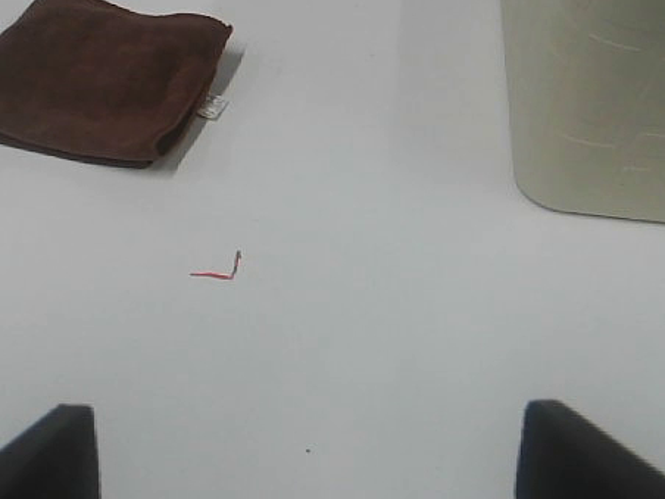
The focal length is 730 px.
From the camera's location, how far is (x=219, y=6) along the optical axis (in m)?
0.616

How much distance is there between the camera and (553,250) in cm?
46.6

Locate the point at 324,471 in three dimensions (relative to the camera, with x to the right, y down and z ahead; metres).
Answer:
(-0.004, 0.110, 0.363)

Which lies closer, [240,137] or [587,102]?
[587,102]

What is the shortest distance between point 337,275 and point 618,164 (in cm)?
17.4

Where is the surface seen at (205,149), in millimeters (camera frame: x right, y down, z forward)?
(-88, -69, 506)

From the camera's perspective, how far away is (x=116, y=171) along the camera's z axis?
48.7 cm

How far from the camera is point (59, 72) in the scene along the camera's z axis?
539 mm

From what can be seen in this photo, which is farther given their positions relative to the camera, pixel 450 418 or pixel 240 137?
pixel 240 137

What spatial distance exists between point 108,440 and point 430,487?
0.531ft

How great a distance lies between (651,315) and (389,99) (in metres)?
0.237

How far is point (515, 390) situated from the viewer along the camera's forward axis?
39.9 cm

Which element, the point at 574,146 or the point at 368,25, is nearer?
the point at 574,146

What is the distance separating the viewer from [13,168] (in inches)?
19.00

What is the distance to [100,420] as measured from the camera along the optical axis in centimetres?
37.2

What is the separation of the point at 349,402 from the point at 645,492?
11.99 inches

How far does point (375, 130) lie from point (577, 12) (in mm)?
189

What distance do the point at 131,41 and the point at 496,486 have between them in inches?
16.17

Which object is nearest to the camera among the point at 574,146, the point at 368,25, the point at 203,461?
the point at 203,461

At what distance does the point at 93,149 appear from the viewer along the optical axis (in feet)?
1.607

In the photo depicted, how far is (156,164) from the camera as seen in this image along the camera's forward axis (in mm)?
494

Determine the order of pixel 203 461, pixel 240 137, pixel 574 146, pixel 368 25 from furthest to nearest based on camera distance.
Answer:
1. pixel 368 25
2. pixel 240 137
3. pixel 574 146
4. pixel 203 461

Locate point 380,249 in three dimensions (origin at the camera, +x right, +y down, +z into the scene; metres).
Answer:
(0.030, 0.000, 0.458)
